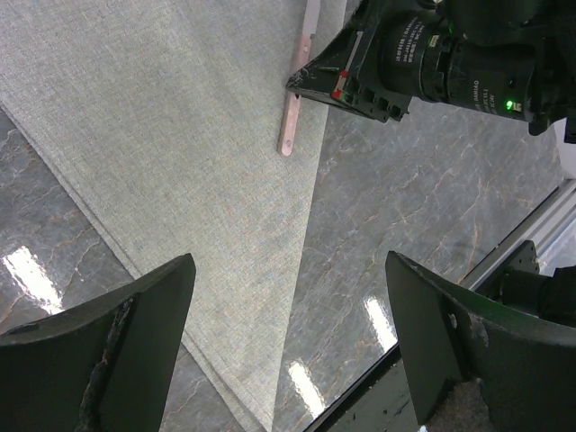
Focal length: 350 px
The spot at (509, 349) — depth? Give it in centimeters. Answer: 6.5 cm
Which of the two, the spot at (129, 97) or the spot at (508, 393), is further from the camera? Answer: the spot at (129, 97)
Distance of the spot at (166, 94) from the lens? Give it in centimeters. Answer: 29.1 cm
How much distance separates the camera from the spot at (105, 31)? Give it in centimeters. Answer: 26.6 cm
Say whether the spot at (30, 160) is located less than 10 cm from the camera that shot this. Answer: no
Checking: how far is the spot at (36, 263) from my camera right now? Give it in centimeters. Answer: 25.5 cm
